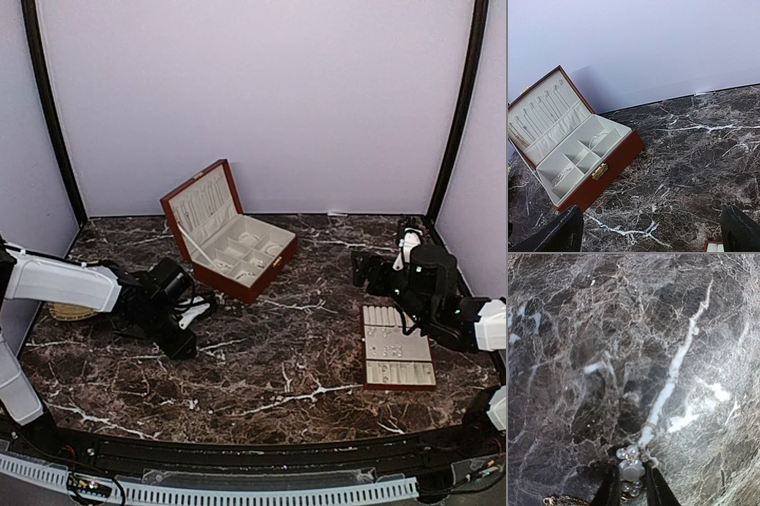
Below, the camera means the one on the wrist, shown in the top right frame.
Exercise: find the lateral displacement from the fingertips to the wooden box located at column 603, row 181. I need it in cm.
Roughly 10 cm left.
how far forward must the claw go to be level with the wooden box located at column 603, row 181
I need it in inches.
Around 8 in to go.
